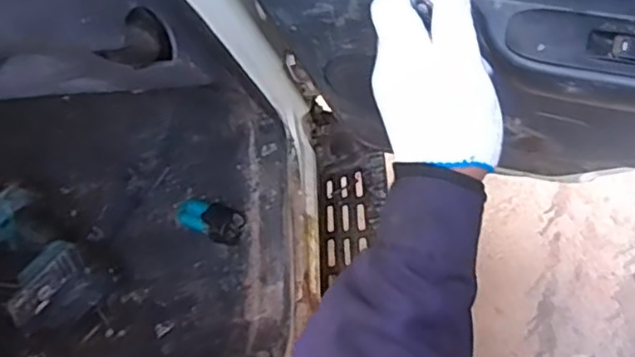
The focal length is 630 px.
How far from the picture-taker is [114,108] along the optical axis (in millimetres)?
1036

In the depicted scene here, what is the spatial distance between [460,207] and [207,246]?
60.4cm

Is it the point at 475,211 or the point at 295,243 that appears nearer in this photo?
the point at 475,211

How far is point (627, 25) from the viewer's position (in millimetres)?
417

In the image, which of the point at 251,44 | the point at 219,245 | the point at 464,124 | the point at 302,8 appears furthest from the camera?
the point at 219,245

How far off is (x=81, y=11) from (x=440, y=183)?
349mm

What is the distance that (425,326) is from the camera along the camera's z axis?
38.8 centimetres

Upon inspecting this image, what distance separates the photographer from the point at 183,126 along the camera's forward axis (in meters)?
0.992

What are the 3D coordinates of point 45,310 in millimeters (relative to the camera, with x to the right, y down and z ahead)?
(-323, 163, 868)

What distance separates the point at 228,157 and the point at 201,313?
224 mm

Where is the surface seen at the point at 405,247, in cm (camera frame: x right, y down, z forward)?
(5.8, 4.4, 40.3)

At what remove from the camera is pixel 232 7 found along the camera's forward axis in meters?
0.757

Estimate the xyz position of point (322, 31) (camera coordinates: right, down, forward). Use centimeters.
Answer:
(0.8, -13.7, 60.3)

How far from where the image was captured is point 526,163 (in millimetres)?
791

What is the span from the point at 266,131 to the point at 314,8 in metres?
0.422

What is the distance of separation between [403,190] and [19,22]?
0.993ft

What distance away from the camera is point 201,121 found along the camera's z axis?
987mm

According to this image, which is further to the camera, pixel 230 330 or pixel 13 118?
pixel 13 118

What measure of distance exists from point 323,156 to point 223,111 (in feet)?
0.631

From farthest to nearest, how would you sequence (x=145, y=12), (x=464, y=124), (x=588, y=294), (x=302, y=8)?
(x=588, y=294), (x=145, y=12), (x=302, y=8), (x=464, y=124)

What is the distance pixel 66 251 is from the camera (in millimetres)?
893

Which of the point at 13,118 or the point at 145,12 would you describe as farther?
the point at 13,118

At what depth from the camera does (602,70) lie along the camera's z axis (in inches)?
16.56
